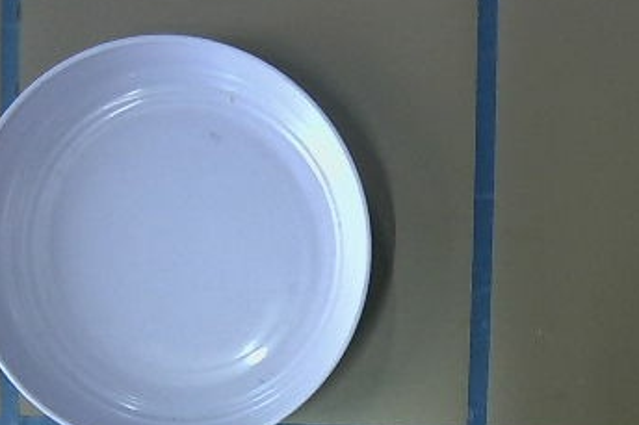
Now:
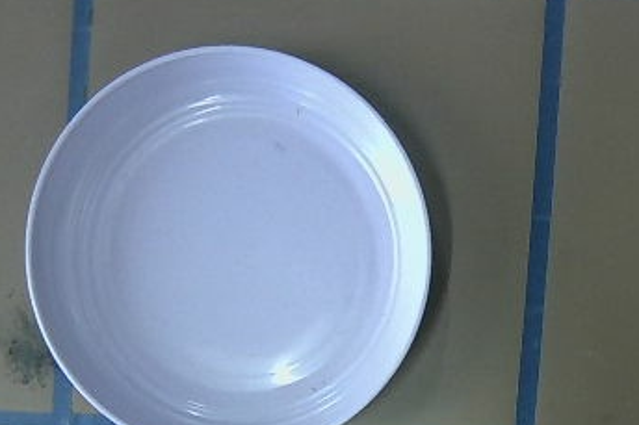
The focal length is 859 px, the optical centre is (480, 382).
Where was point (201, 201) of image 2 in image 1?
[138, 195]
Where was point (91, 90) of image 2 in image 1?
[21, 86]
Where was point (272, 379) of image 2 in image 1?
[220, 372]
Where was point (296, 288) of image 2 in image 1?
[239, 279]
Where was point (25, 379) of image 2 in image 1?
out of view
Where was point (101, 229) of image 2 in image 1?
[38, 228]
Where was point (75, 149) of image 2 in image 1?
[6, 147]
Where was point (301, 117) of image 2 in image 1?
[235, 105]
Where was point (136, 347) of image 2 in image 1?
[80, 347]
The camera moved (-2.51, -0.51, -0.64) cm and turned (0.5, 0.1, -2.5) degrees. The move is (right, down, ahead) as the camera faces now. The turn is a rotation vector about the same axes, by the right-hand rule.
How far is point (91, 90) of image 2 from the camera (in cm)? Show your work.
In image 1: (21, 86)
Lens distortion: small
Without the rotation = (21, 86) rotated by (-0.5, -0.1, 2.5) degrees = (34, 74)
Disparity in x = 34 - 91 = -57 px
Pixels from centre = 34 - 480 = -446 px
Depth = (focal length · move right - pixels from centre · move ahead) / disparity = (859 · (-2.51) - (-446) · (-0.64)) / (-57) = (-2156.09 - 285.44) / (-57) = -2441.53 / (-57) = 42.8 cm
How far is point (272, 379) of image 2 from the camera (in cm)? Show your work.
In image 1: (220, 372)
Lens distortion: small
Without the rotation = (220, 372) rotated by (-0.5, -0.1, 2.5) degrees = (219, 368)
Disparity in x = 219 - 272 = -53 px
Pixels from centre = 219 - 480 = -261 px
Depth = (focal length · move right - pixels from centre · move ahead) / disparity = (859 · (-2.51) - (-261) · (-0.64)) / (-53) = (-2156.09 - 167.04) / (-53) = -2323.13 / (-53) = 43.8 cm
